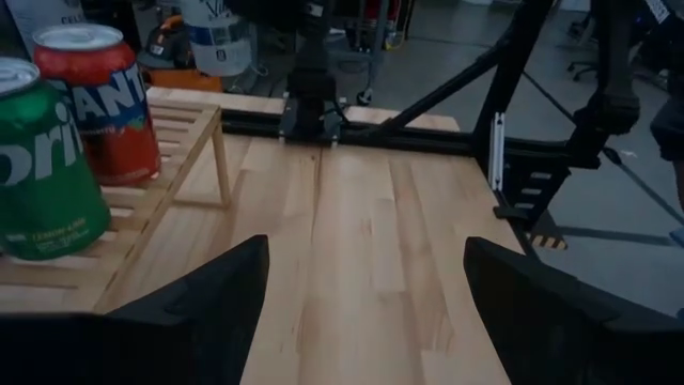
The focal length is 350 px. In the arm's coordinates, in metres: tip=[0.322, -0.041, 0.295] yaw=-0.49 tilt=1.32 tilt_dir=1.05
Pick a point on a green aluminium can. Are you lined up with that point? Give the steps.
Green aluminium can: at (56, 217)
Where the gripper would land if it went straight down: below the image
Offset right in the image ≈ -0.187 m
Offset up in the image ≈ 0.093 m
Image right, in the arm's axes = (cos(yaw), sin(yaw)) = (cos(-0.49), sin(-0.49)) = (0.882, -0.471)
Image up, in the arm's axes = (-sin(yaw), cos(yaw)) = (0.471, 0.882)
Move = offset right × image right + offset up × image up = -0.187 × (0.882, -0.471) + 0.093 × (0.471, 0.882) = (-0.121, 0.170) m
Target = tip + move = (0.322, -0.041) + (-0.121, 0.170) = (0.201, 0.129) m
Length of the move = √((-0.121)² + 0.170²) = 0.209 m
Lined up (within 0.02 m)? 0.209 ≥ 0.02, so no
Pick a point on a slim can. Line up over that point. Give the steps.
Slim can: at (87, 64)
Where the gripper would land if it went straight down: below the image
Offset right in the image ≈ -0.191 m
Offset up in the image ≈ 0.170 m
Image right, in the arm's axes = (cos(yaw), sin(yaw)) = (cos(-0.49), sin(-0.49)) = (0.882, -0.471)
Image up, in the arm's axes = (-sin(yaw), cos(yaw)) = (0.471, 0.882)
Move = offset right × image right + offset up × image up = -0.191 × (0.882, -0.471) + 0.170 × (0.471, 0.882) = (-0.088, 0.240) m
Target = tip + move = (0.322, -0.041) + (-0.088, 0.240) = (0.234, 0.199) m
Length of the move = √((-0.088)² + 0.240²) = 0.256 m
Lined up already (within 0.02 m)? 0.256 ≥ 0.02, so no
